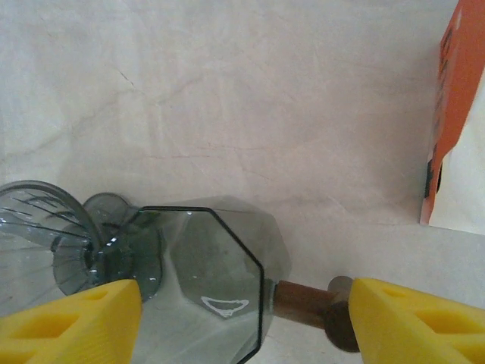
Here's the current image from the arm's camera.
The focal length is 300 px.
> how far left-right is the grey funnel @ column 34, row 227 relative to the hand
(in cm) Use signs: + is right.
-13.5
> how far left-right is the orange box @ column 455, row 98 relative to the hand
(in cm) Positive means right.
+9.3
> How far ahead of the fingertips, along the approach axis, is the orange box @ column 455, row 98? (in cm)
6.5
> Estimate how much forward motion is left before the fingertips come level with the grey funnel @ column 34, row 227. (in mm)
91
